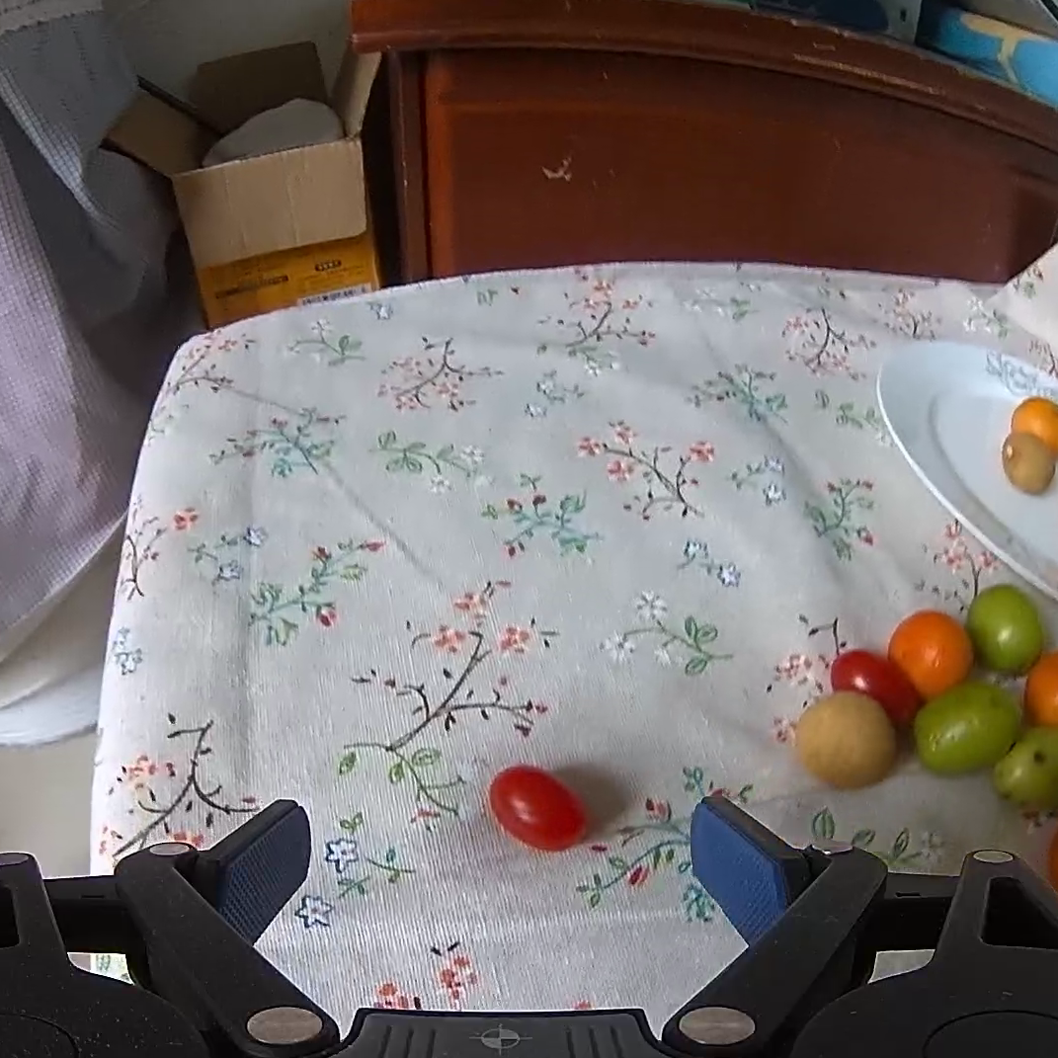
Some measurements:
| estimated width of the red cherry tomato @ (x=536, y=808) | 1.8 cm |
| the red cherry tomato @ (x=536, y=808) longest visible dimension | 2.7 cm |
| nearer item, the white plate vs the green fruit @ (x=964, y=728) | the green fruit |
